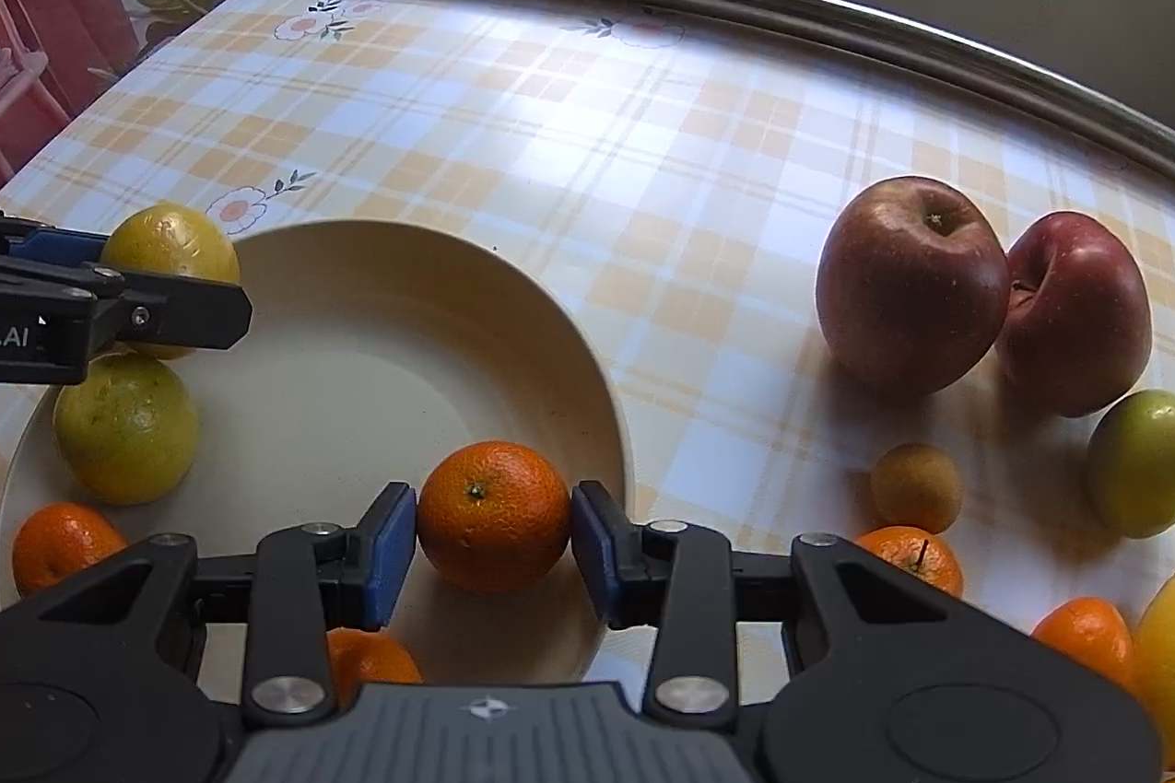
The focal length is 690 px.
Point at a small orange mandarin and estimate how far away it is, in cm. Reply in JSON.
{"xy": [493, 514], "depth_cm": 13.2}
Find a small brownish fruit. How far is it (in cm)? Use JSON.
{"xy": [914, 486], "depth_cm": 15.5}
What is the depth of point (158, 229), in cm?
18.1
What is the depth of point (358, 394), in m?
0.218
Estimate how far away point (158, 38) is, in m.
0.719
